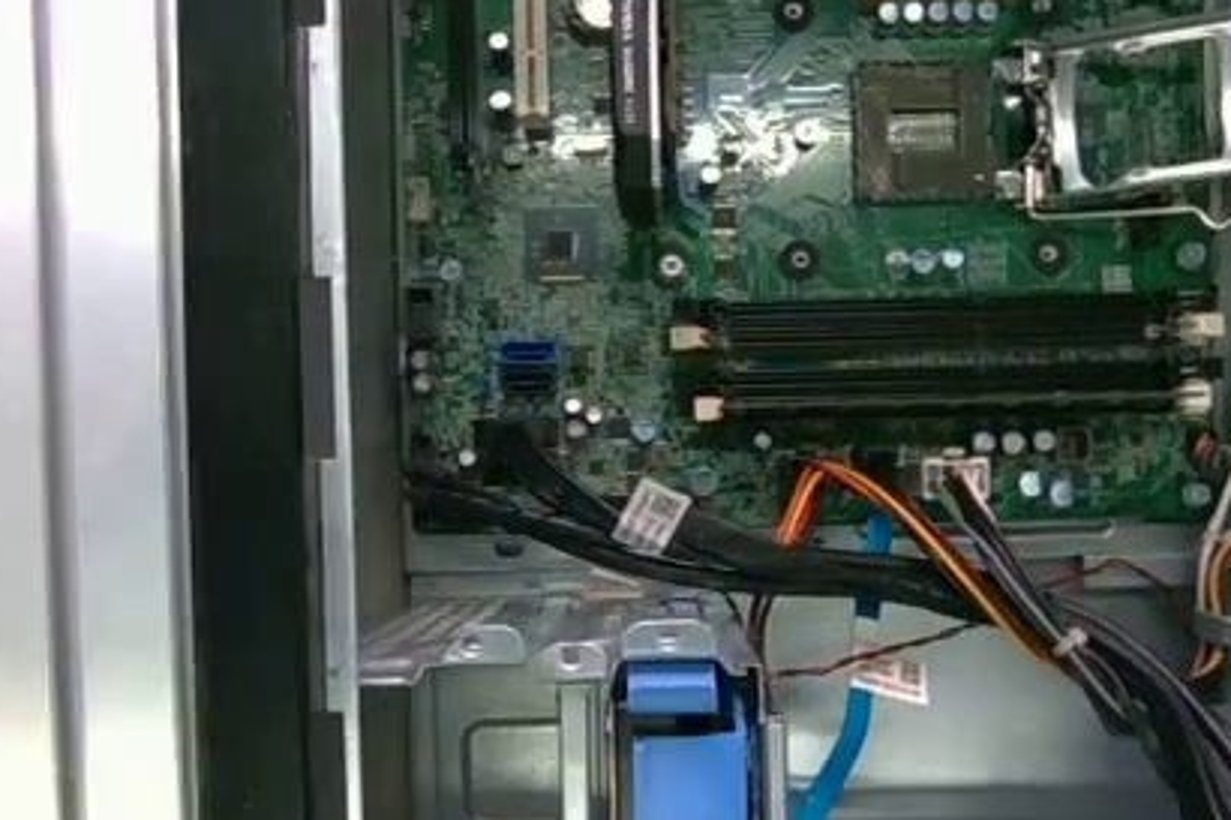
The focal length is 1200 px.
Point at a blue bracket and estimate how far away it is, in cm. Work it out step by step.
Pixel: (689, 725)
Opposite edges: (632, 770), (749, 770)
Span in the image = 749 - 632 = 117 px
Real span ≈ 2.2 cm
Distance from the camera = focal length · real span / span in the image = 1200 · 2.2 / 117 = 22.6 cm
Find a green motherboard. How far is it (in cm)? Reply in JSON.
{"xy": [722, 139], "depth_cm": 35.9}
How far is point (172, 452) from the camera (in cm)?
37.9
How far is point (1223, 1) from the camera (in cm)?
35.5
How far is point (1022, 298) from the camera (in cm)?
35.3
